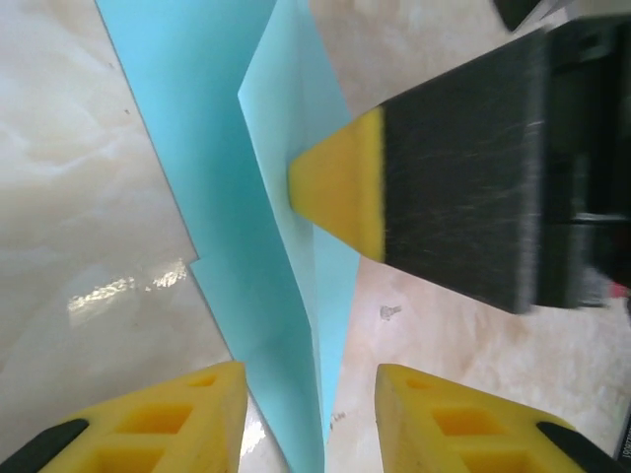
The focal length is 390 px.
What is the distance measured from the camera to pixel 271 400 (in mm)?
132

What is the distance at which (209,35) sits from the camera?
0.141 m

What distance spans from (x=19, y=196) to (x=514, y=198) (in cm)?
11.6

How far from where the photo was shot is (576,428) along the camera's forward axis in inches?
10.71

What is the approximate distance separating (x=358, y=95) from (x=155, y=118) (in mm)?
101

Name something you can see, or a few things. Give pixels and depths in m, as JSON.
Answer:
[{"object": "paper", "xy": [222, 148], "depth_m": 0.137}]

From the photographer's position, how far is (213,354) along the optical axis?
0.123 m

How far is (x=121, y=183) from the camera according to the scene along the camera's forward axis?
114 millimetres

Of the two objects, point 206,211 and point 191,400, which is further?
point 206,211

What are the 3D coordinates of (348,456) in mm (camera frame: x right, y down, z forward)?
(15, 83, 148)

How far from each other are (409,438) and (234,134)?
0.113 m

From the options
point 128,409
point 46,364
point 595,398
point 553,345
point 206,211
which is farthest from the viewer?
point 595,398

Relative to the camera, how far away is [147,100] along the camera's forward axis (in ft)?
0.404

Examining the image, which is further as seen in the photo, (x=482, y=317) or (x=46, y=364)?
(x=482, y=317)

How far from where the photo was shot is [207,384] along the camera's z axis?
7.9cm

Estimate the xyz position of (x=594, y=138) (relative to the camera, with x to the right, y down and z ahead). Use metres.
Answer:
(0.055, -0.020, 0.075)

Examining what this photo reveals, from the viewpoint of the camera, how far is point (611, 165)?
0.075 meters
